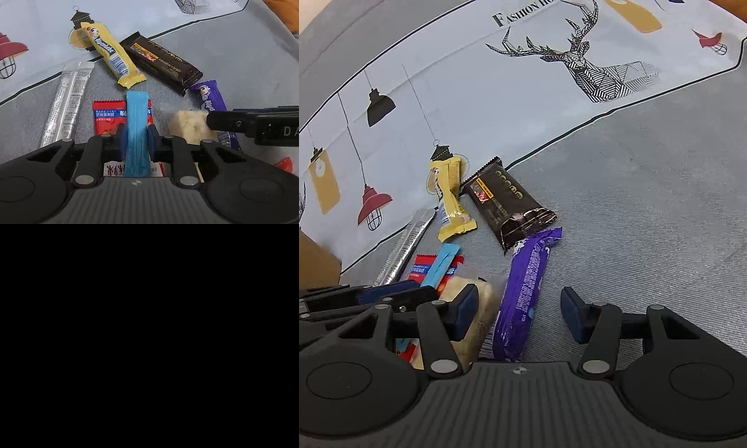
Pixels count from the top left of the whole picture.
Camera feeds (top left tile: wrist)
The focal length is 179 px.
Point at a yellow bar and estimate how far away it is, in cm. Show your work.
Location: (111, 55)
Endpoints: (103, 59), (120, 45)
Apparent size = sqrt((120 - 103)^2 + (59 - 45)^2) = 22 px
Actual size: about 2.7 cm
Depth = focal length * actual size / apparent size = 179 * 2.7 / 22 = 22.0 cm
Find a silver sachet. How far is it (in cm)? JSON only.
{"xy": [69, 102], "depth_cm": 18.1}
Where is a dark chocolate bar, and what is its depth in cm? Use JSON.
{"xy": [162, 62], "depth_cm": 22.8}
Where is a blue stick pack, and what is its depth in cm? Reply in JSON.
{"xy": [137, 130], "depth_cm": 15.3}
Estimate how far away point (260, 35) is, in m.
0.353
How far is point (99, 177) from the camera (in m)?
0.062
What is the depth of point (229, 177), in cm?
5.6
